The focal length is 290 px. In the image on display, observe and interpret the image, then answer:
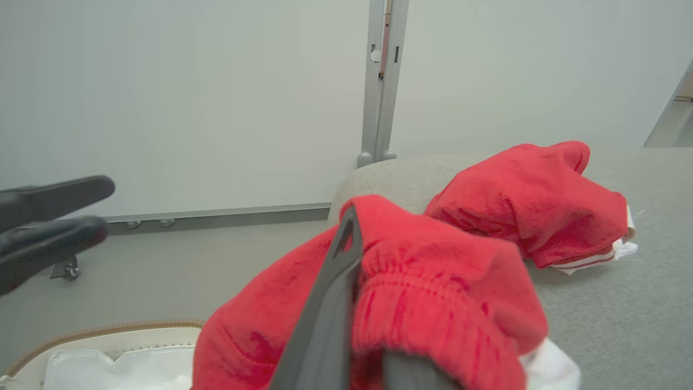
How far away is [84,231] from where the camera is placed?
0.101 meters

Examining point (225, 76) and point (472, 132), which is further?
point (472, 132)

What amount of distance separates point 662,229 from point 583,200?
23.6 centimetres

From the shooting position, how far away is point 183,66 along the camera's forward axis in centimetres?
60.4

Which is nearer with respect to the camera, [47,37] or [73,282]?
[47,37]

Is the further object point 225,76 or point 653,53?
point 653,53

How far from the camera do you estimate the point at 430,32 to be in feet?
2.130

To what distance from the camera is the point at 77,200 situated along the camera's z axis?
0.430ft

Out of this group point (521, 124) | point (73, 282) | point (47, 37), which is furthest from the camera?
point (521, 124)

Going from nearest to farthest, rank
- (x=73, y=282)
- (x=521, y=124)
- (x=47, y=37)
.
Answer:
1. (x=47, y=37)
2. (x=73, y=282)
3. (x=521, y=124)

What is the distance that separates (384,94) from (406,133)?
127 mm

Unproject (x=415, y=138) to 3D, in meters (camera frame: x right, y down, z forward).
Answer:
(0.192, -0.157, 0.795)

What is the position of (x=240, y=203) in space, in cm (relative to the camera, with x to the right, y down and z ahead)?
(-29.4, 2.3, 80.8)

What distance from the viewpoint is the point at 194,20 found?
0.563 meters

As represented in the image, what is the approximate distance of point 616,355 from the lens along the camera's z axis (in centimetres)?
21.1

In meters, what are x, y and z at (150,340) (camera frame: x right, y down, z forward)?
(-0.308, 0.229, 0.455)

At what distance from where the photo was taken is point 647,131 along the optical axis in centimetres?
91.0

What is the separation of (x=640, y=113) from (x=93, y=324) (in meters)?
1.587

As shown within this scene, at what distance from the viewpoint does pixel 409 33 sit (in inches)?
25.40

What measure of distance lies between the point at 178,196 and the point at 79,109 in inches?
10.93

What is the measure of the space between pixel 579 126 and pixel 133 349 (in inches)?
48.17

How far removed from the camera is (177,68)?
0.604 metres

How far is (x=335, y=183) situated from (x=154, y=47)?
50.8 centimetres
